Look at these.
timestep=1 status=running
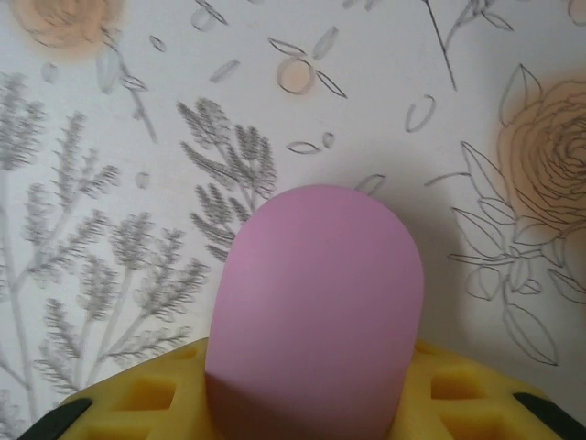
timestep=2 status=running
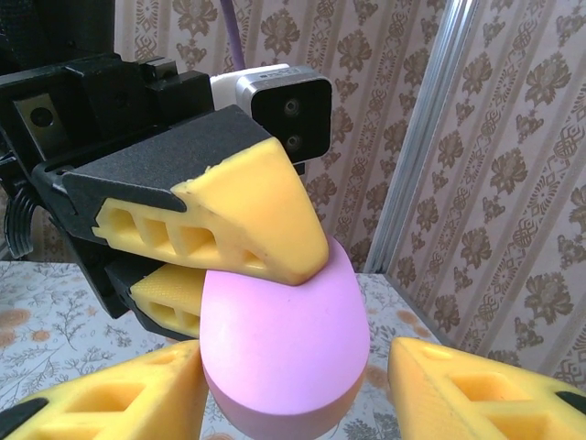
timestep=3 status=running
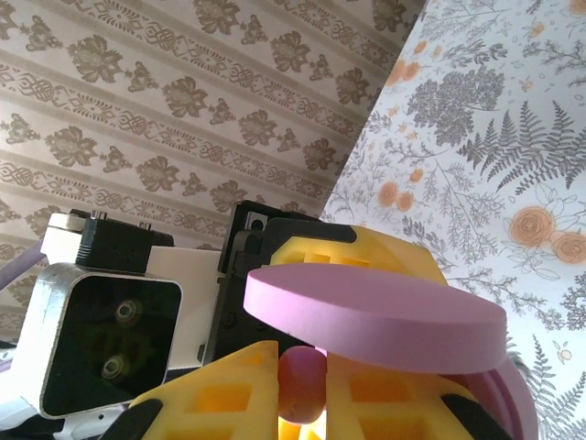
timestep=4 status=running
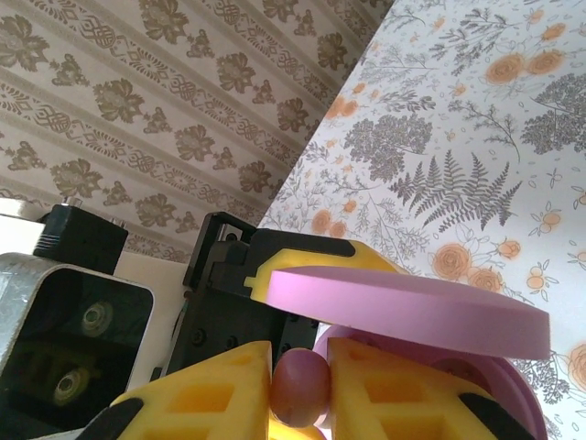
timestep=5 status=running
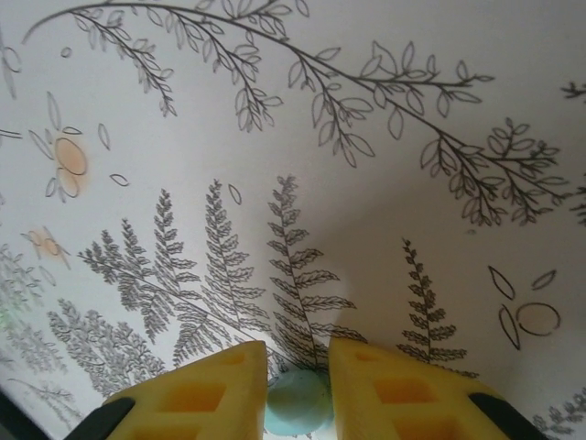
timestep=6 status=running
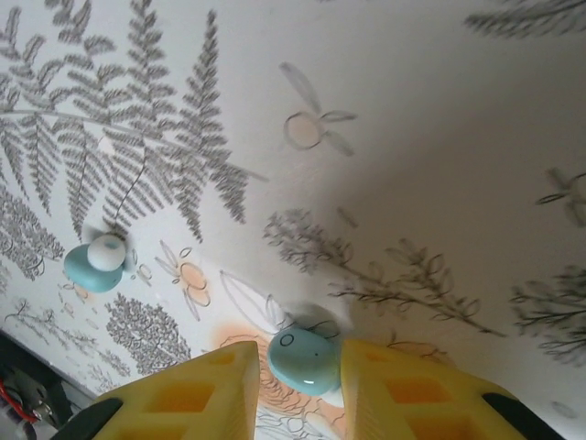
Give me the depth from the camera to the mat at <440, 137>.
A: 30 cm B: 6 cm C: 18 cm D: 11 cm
B
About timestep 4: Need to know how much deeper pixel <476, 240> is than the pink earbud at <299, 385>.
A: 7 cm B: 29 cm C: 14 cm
B
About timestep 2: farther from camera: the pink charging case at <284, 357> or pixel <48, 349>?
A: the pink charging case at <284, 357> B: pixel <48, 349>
B
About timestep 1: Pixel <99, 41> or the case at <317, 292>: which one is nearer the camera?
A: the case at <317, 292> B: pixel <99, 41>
A
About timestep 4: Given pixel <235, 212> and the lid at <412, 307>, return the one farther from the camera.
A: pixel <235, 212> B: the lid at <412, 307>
A
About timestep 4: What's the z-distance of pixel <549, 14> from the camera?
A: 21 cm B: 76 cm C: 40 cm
C
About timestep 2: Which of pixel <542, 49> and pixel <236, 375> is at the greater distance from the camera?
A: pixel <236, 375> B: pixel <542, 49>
B
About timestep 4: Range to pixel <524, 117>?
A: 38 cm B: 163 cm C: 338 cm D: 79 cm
A
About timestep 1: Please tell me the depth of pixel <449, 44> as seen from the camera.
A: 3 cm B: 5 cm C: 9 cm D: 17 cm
C
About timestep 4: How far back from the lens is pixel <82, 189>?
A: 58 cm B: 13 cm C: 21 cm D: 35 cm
A
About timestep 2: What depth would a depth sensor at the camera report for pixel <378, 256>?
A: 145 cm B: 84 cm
B
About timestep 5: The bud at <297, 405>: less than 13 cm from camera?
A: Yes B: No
A
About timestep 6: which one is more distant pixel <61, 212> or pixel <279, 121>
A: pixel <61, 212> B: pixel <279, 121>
A
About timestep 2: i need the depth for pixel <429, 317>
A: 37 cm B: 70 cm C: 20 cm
B
